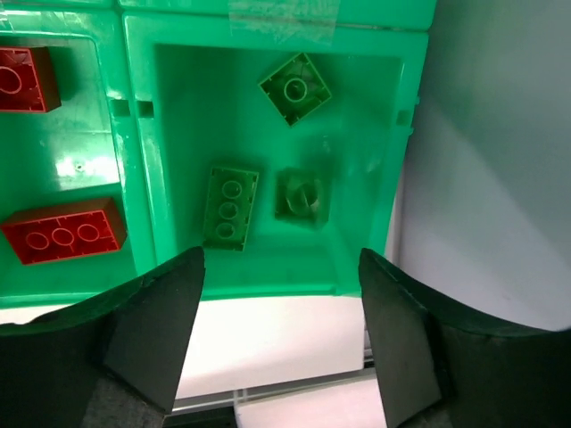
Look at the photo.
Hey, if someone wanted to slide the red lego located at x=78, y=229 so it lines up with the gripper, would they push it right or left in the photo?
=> Right
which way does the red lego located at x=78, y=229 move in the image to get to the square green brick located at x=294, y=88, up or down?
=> Up
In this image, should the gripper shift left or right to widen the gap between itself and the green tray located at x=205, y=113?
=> Right
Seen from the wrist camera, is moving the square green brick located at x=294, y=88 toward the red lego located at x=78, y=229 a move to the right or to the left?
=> Left
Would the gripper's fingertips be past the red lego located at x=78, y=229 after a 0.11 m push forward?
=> Yes
